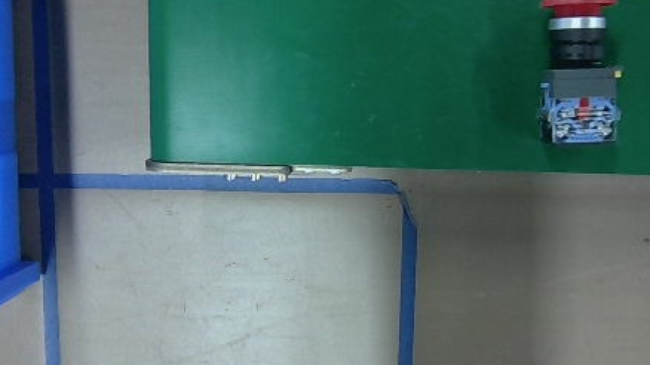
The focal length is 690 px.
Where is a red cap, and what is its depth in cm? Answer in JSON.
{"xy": [567, 3], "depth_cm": 37.2}
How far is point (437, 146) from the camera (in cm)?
38.5
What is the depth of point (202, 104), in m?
0.380
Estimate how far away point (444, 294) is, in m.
0.468
